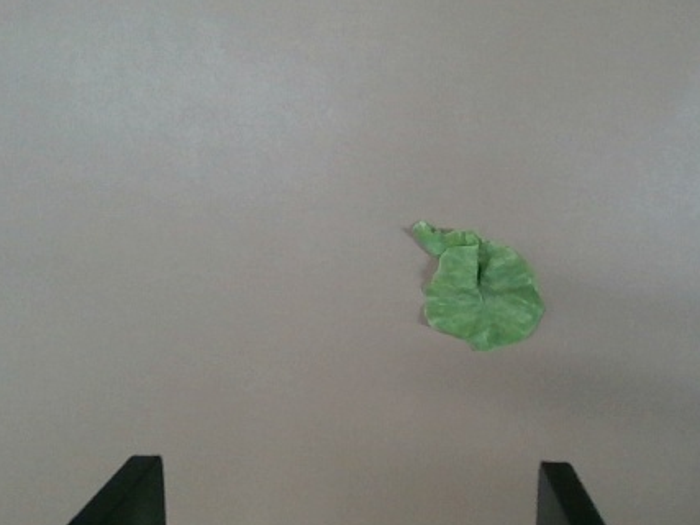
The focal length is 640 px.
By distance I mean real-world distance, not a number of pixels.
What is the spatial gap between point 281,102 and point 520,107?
22.7cm

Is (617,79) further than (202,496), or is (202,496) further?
(202,496)

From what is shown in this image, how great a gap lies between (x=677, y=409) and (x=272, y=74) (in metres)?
0.518

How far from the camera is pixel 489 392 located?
2.062 feet

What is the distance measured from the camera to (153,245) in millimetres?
629

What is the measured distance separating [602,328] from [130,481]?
0.557 m

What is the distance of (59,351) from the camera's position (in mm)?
648

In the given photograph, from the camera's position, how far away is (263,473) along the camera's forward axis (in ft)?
2.137

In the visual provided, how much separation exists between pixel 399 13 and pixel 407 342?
31.3 centimetres

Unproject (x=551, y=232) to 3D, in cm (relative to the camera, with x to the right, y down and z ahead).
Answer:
(19.6, -2.9, 60.5)

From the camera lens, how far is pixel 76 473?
66.3 cm

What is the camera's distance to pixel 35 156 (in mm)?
625

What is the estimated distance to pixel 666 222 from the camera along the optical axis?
0.598 m

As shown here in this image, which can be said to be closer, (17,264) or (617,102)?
(617,102)

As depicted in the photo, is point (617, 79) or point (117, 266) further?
point (117, 266)

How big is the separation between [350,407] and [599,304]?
0.267 metres

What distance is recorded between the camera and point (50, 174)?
2.055ft

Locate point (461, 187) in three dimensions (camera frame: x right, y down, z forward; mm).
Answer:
(108, -72, 605)

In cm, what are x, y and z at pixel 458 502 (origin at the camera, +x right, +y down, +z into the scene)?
(11.1, 24.5, 64.4)

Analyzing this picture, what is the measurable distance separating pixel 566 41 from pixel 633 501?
46.4 cm

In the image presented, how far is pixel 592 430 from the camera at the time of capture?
627mm
